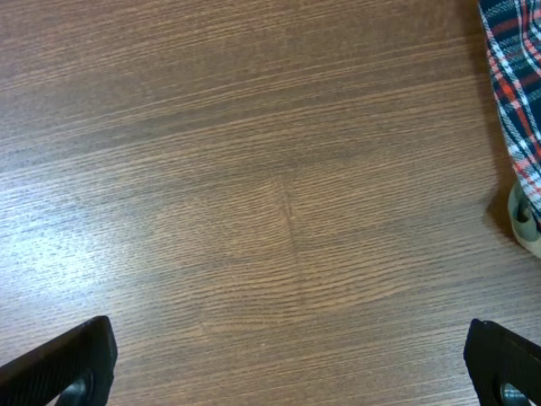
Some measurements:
<question>Depth of the point at (383,190) from the viewer? Use inches.</question>
<answer>Looks like 9.9 inches.</answer>
<question>What's the z-distance of the point at (437,162) from the camera? Use inches.</question>
<answer>About 9.7 inches.</answer>
<question>Could you estimate how far the point at (352,258) is from the camera? Use inches.</question>
<answer>Roughly 9.9 inches.</answer>
<question>Distance of the point at (58,292) from the lens? Use inches.</question>
<answer>Around 10.6 inches.</answer>
<question>Is the point at (100,197) less than 25 inches out from the lens? (yes/no)</question>
<answer>yes</answer>
<question>what depth is the point at (326,331) at
Use inches.</question>
<answer>Maybe 9.9 inches.</answer>
